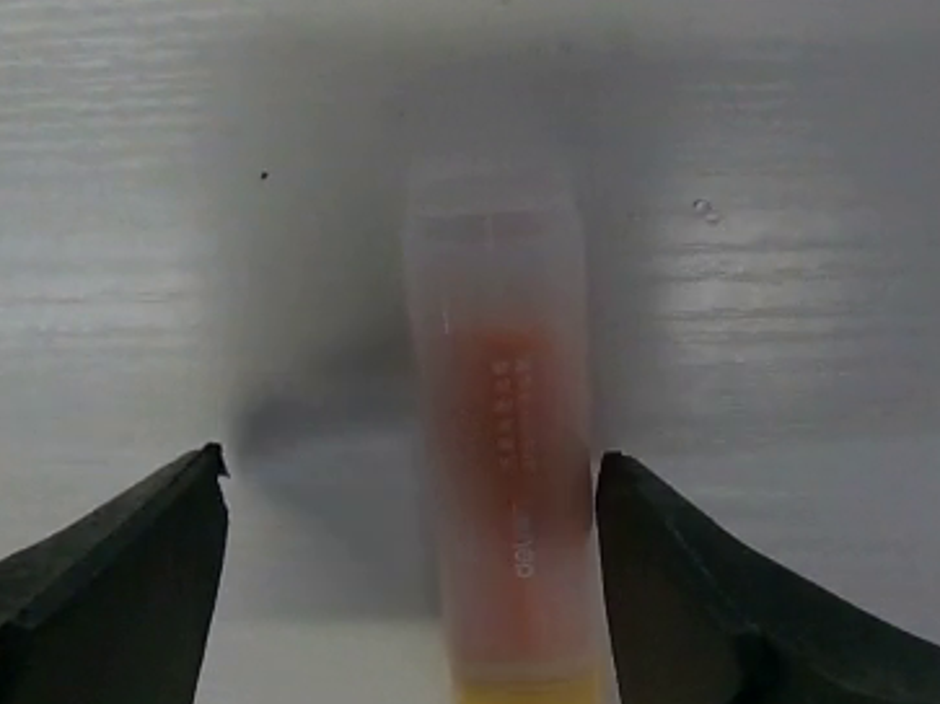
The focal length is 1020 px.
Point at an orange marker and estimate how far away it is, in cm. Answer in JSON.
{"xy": [495, 262], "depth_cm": 13.3}
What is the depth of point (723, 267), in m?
0.14
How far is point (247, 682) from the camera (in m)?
0.18
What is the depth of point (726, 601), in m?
0.09
